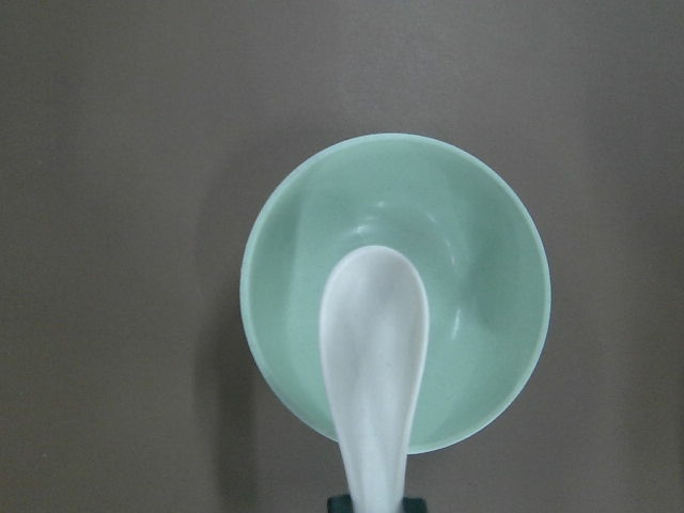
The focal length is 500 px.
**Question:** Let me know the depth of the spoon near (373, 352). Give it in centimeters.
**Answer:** 16.6 cm or so.

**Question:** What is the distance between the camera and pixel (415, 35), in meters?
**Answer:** Depth: 0.280 m.

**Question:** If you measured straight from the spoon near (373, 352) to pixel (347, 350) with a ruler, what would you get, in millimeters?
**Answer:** Roughly 9 mm.

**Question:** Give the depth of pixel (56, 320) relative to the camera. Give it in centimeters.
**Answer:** Close to 23.0 cm.

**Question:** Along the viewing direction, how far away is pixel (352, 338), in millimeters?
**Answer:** Depth: 169 mm.

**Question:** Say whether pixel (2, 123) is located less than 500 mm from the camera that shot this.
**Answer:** Yes.

